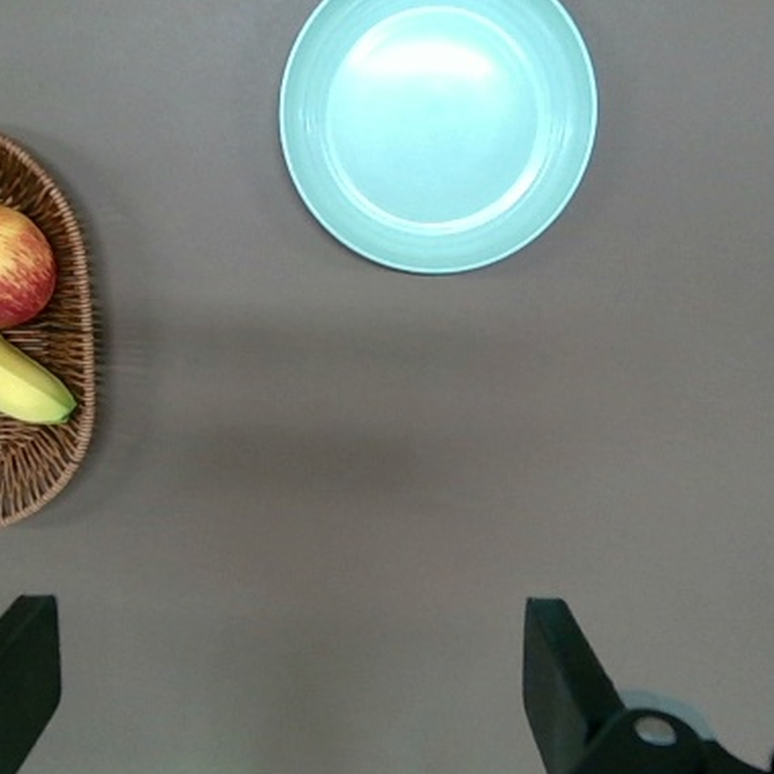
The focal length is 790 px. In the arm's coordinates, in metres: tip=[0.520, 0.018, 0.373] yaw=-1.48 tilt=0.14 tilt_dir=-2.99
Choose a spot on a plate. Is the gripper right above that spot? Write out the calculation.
Plate: at (439, 108)
Where the gripper would land: (323, 281)
Error right in the picture ≈ 0.076 m
Error up in the picture ≈ 0.112 m
Picture right, in the arm's axes = (cos(yaw), sin(yaw)) = (cos(-1.48), sin(-1.48)) = (0.091, -0.996)
Picture up, in the arm's axes = (-sin(yaw), cos(yaw)) = (0.996, 0.091)
Move = error right × picture right + error up × picture up = 0.076 × (0.091, -0.996) + 0.112 × (0.996, 0.091) = (0.118, -0.066) m
Goal = tip + move = (0.520, 0.018) + (0.118, -0.066) = (0.638, -0.048) m
Length of the move = √(0.118² + (-0.066)²) = 0.135 m
Lined up (within 0.02 m)? 0.135 ≥ 0.02, so no
